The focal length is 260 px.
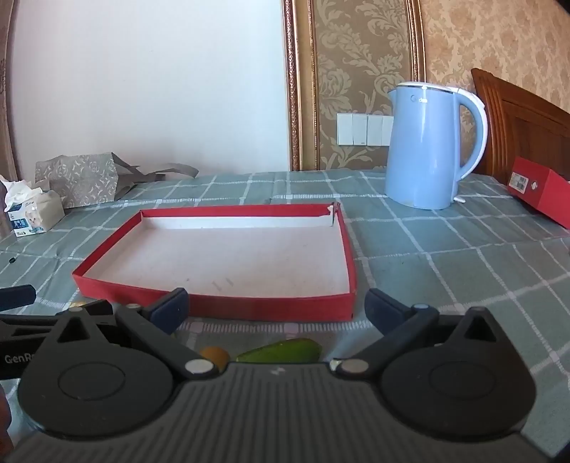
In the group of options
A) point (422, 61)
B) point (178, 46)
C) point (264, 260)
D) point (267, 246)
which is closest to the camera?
point (264, 260)

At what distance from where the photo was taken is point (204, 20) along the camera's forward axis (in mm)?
610

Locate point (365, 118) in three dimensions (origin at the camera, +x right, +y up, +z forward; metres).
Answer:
(0.245, 0.295, 0.664)

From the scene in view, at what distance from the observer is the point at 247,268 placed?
30.7 cm

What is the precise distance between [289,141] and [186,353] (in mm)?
686

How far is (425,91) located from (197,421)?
20.03 inches

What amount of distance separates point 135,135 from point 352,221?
754 mm

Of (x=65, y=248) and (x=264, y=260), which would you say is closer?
(x=264, y=260)

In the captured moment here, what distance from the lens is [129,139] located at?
77.4 cm

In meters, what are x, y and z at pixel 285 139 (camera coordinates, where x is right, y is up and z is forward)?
(0.028, 0.263, 0.785)

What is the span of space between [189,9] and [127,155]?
1.758 ft

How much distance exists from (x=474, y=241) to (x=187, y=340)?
409 millimetres

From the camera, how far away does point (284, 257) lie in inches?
12.67

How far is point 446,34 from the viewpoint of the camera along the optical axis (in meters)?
0.565

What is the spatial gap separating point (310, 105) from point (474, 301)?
0.596 metres

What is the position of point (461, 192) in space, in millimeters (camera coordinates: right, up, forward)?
(427, 75, 501)

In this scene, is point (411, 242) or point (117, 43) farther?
point (117, 43)

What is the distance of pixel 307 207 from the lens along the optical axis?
0.380 m

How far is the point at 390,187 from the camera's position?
0.484m

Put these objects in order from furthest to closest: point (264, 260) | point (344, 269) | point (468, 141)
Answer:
1. point (468, 141)
2. point (264, 260)
3. point (344, 269)

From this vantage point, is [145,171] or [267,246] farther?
[145,171]

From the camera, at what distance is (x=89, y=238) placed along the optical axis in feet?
1.295

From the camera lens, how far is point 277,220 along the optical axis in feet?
1.265
